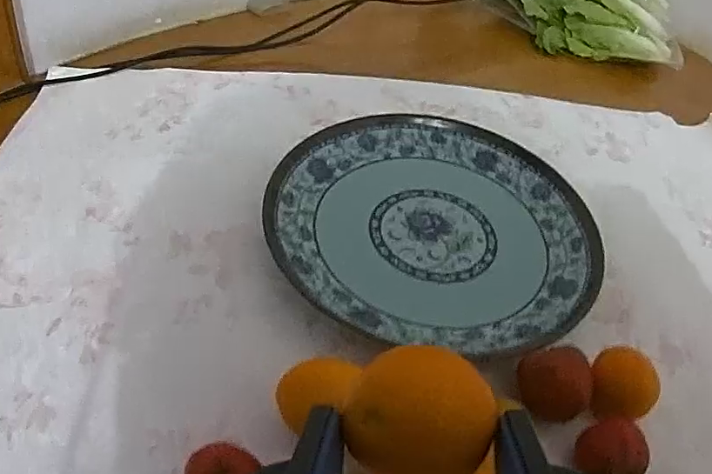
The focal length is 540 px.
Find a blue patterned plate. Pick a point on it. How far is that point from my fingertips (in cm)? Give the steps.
Where the fingertips would meet: pixel (412, 423), depth: about 13.1 cm
Blue patterned plate: pixel (414, 227), depth: about 27.8 cm
Ahead = object depth - fingertip depth = 27.8 - 13.1 = 14.7 cm
Right of the fingertips: about 0.1 cm
Down from the fingertips: about -6.4 cm
Distance = sqrt(ahead^2 + right^2 + down^2) = sqrt(14.7^2 + 0.1^2 + (-6.4)^2) = 16.0 cm
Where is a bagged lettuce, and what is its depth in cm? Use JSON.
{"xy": [583, 10], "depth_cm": 47.8}
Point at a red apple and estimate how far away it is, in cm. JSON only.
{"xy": [220, 470], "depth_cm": 15.6}
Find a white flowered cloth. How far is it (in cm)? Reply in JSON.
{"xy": [99, 317], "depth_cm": 21.3}
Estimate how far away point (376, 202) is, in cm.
28.5
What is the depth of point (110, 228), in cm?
24.7
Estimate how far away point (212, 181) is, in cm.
28.3
